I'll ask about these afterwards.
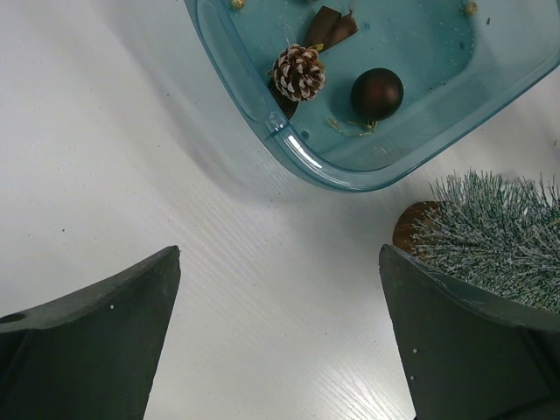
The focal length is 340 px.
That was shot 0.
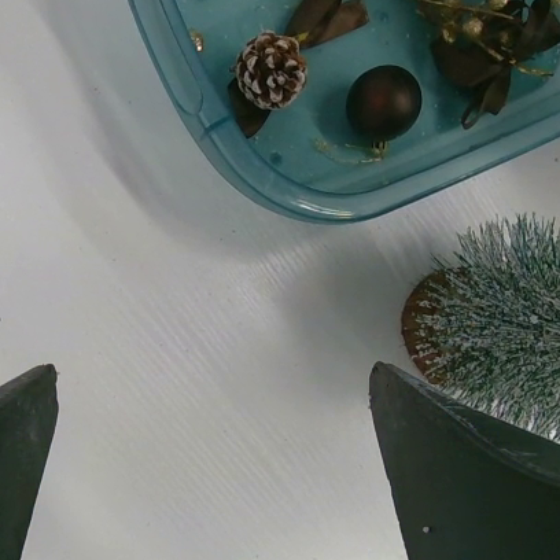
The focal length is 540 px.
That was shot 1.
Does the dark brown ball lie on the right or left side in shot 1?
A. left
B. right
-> B. right
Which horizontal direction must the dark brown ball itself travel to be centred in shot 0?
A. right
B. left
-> B. left
